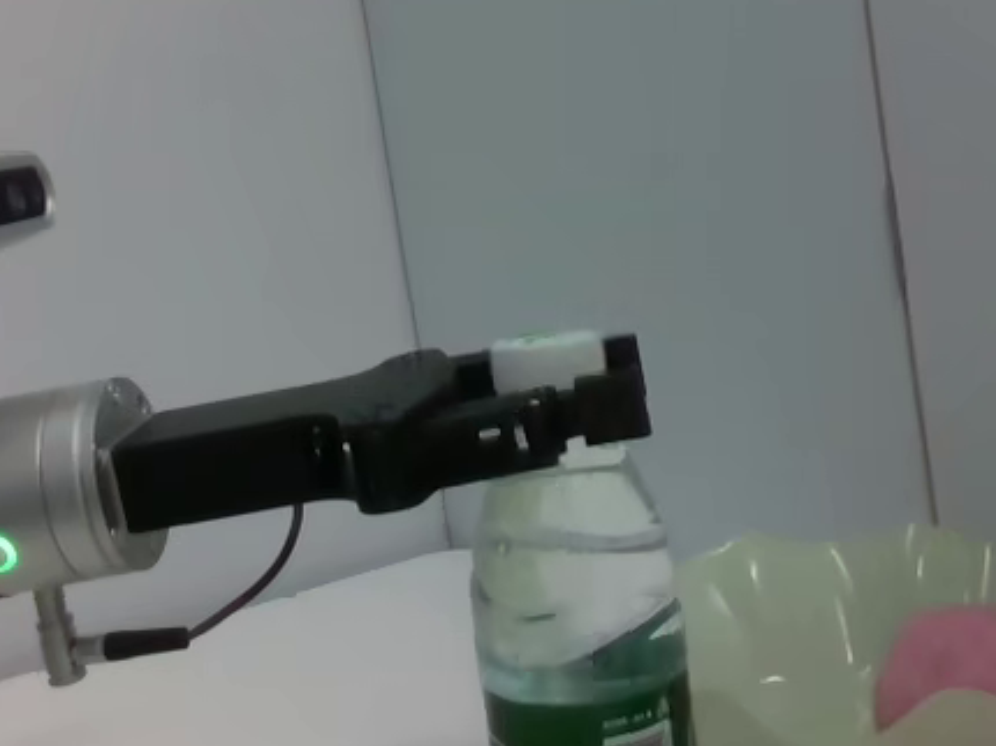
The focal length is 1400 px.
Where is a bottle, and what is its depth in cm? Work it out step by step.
Position in the image: (582, 647)
Endpoints: (479, 648), (681, 626)
Size in pixels = sqrt((681 - 479)^2 + (648 - 626)^2) = 203 px
True size ≈ 5.7 cm
Depth = focal length * true size / size in pixels = 1400 * 5.7 / 203 = 39.3 cm
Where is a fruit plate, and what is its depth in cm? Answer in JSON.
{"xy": [793, 622], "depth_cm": 59.5}
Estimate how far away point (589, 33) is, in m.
0.744
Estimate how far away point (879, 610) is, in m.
0.599
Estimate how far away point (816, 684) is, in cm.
57.8
